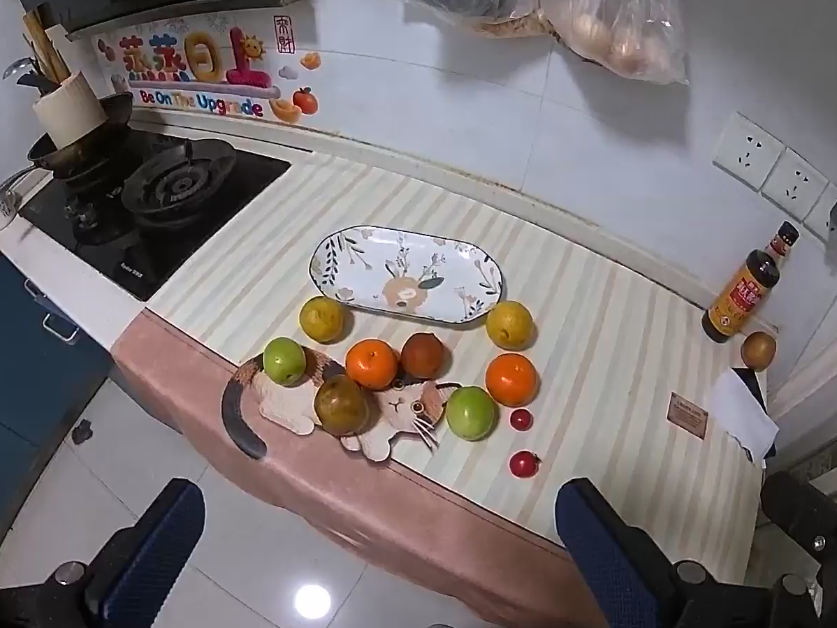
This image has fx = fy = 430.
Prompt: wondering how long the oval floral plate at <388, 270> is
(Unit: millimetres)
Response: Looks like 285 millimetres.

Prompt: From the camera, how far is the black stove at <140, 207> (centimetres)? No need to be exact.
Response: Depth: 70 centimetres.

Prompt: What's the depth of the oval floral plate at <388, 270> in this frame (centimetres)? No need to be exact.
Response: It's 63 centimetres away.

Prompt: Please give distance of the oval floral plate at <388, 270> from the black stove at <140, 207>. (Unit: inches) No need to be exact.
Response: Around 20 inches.

